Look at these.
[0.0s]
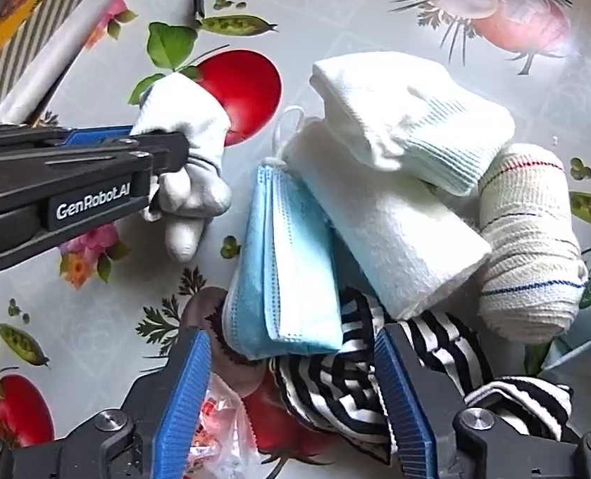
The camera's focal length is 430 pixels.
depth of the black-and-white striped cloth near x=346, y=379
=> 17.8cm.
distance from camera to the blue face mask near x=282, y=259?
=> 17.8cm.
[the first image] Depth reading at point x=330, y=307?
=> 17.5cm.
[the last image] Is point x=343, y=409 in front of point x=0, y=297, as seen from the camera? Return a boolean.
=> True
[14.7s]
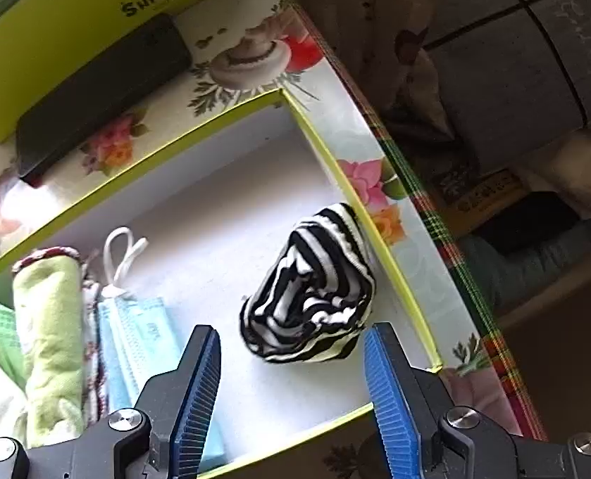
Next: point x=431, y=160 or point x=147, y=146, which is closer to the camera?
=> Point x=147, y=146.
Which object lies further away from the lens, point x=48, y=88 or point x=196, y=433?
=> Point x=48, y=88.
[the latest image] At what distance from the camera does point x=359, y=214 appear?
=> 18.0cm.
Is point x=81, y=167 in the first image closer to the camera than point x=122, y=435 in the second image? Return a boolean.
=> False
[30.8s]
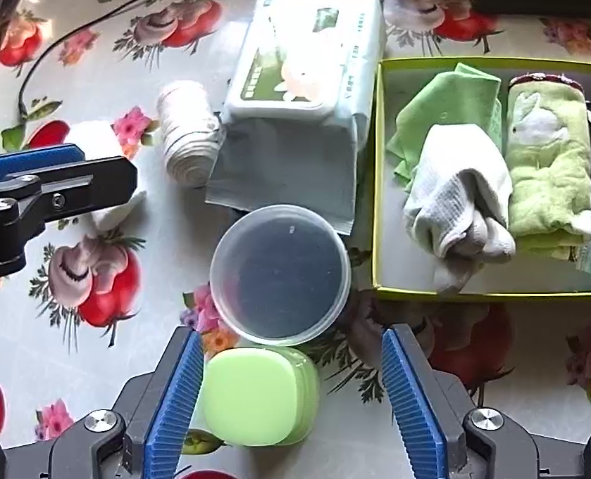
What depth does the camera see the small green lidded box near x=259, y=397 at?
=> 19.3cm.
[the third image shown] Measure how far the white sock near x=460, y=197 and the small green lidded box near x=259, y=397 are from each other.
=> 13.2cm.
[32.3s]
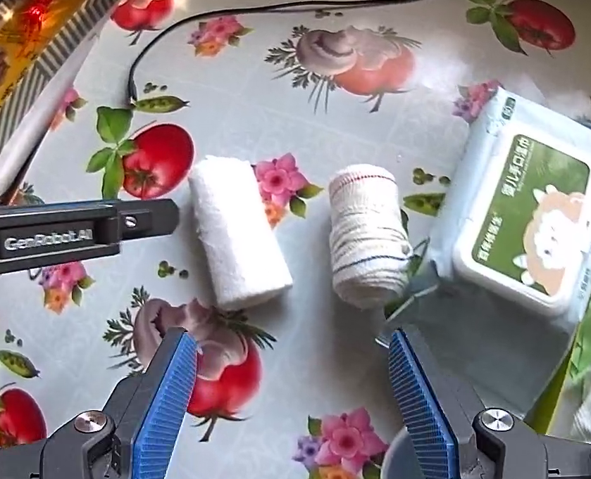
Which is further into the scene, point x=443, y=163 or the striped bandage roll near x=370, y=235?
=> Point x=443, y=163.
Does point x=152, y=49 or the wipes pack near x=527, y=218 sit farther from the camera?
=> Point x=152, y=49.
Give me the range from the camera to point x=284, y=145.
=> 30.8cm.
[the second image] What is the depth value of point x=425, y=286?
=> 18.4cm.
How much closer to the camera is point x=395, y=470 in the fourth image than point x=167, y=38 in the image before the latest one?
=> 19.7cm.
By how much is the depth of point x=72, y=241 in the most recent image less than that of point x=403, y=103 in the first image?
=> 2.1cm.
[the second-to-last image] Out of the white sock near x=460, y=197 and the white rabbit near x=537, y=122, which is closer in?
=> The white sock.
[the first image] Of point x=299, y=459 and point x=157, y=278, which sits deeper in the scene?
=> Point x=157, y=278.
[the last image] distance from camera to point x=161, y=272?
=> 29.5cm.
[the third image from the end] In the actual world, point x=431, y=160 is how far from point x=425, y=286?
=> 32.6cm.
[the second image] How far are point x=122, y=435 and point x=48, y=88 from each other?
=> 33.2cm.
